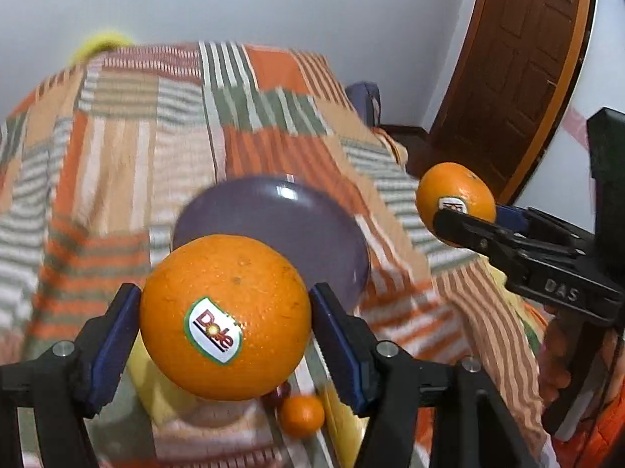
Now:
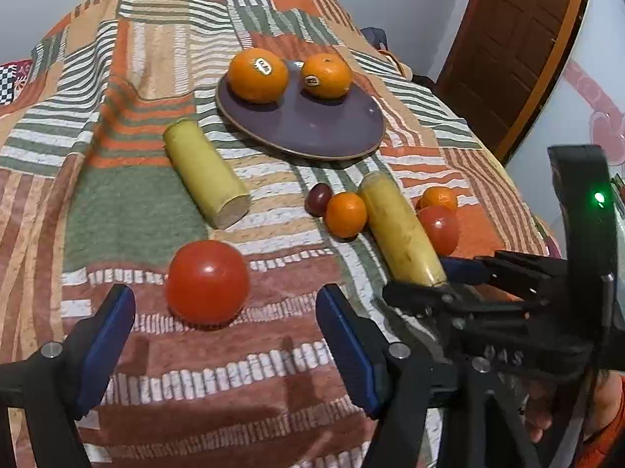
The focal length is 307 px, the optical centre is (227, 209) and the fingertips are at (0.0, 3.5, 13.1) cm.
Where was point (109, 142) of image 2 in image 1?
[52, 305]
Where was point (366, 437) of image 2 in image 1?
out of view
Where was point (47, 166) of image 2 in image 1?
out of view
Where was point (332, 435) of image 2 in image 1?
out of view
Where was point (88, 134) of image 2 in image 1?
[27, 308]
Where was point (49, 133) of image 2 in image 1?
out of view
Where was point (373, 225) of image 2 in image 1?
[330, 429]
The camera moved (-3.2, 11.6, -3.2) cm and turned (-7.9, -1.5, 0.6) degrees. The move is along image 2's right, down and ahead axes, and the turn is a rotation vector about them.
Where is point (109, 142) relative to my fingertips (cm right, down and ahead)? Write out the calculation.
In image 1: (52, 305)
Lens distortion: too large to triangulate
Depth: about 27.1 cm
Right of the camera: about -11.1 cm
Down from the camera: about -6.3 cm
Offset = (right, down, depth) - fingertips = (-11.1, -6.3, 27.1) - (0.0, 3.5, 13.1) = (-11.1, -9.8, 14.0) cm
Between the fingers? no
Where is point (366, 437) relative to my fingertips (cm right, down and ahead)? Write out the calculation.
In image 1: out of view, so can't triangulate
Depth: about 11.6 cm
Right of the camera: about 7.4 cm
Down from the camera: about 12.1 cm
Offset = (right, down, depth) - fingertips = (7.4, 12.1, 11.6) - (0.0, 3.5, 13.1) = (7.4, 8.6, -1.5) cm
Between the fingers? no
